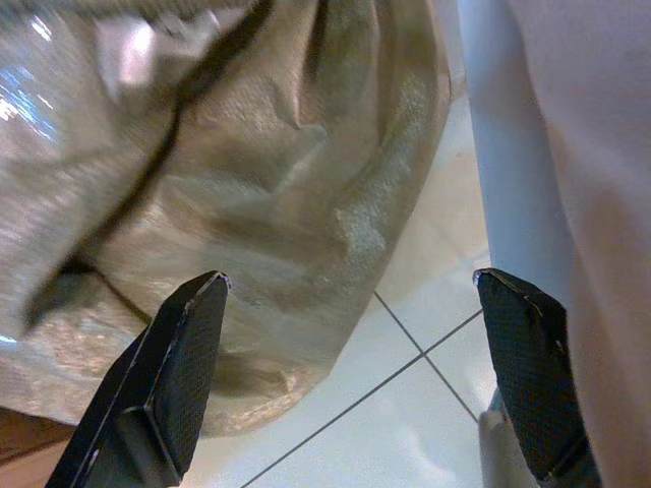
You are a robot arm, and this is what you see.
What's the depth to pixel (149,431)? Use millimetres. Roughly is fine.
71 millimetres

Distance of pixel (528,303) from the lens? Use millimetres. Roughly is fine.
86 millimetres

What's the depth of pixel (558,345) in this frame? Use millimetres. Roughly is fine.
72 millimetres

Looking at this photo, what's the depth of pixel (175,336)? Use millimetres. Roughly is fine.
80 millimetres

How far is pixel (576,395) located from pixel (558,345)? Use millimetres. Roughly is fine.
8 millimetres

